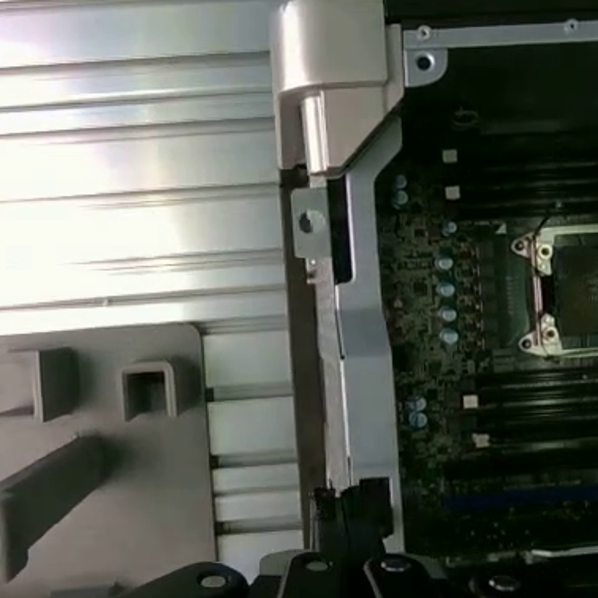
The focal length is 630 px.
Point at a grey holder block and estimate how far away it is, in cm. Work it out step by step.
Position in the image: (51, 397)
Edge pixels: (34, 351), (34, 416)
Apparent size = 416 − 351 = 65 px
Actual size ≈ 3.4 cm
Distance = focal length × actual size ÷ apparent size = 630 × 3.4 ÷ 65 = 33.0 cm
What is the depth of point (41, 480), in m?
0.276
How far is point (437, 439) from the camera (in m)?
0.355
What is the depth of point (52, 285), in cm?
36.8
